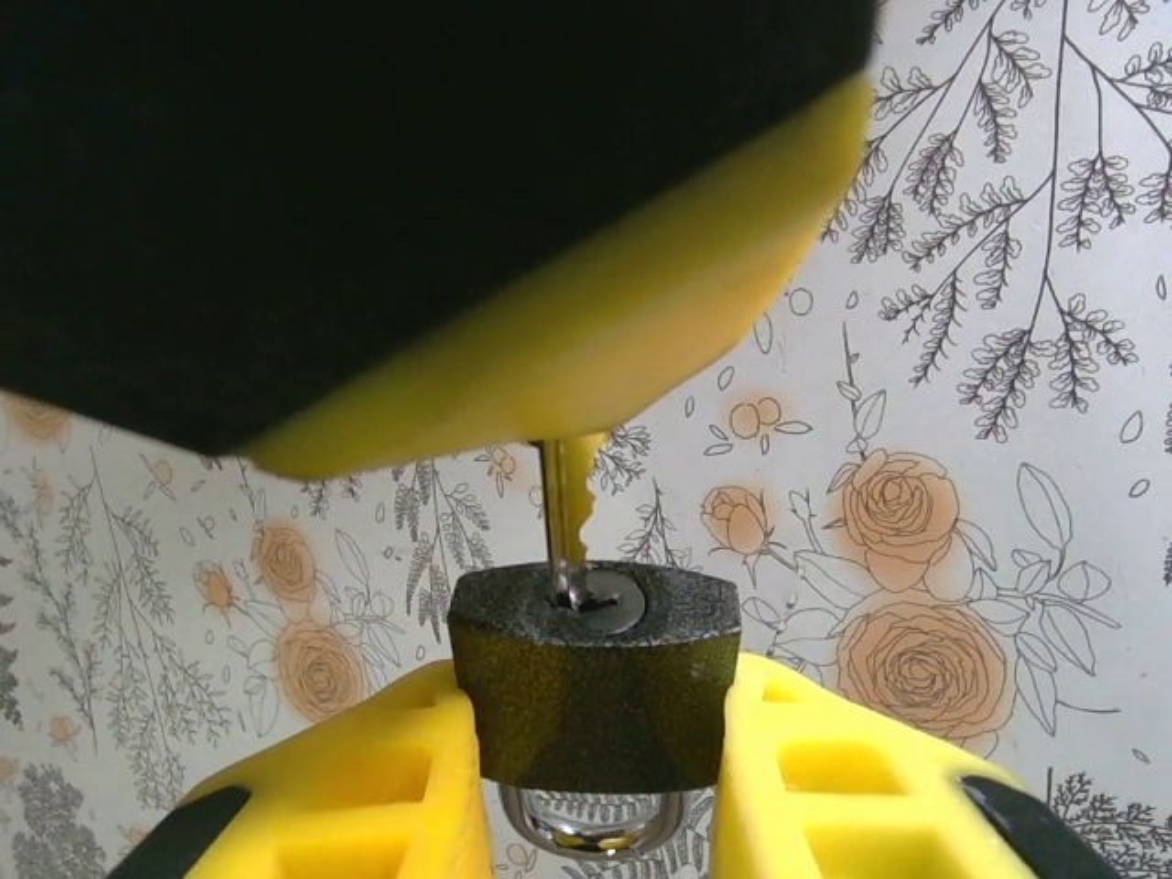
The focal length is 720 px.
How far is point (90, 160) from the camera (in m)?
0.03
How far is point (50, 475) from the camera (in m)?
0.29
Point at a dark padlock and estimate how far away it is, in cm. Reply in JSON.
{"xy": [596, 696], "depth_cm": 7.5}
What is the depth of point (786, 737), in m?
0.07
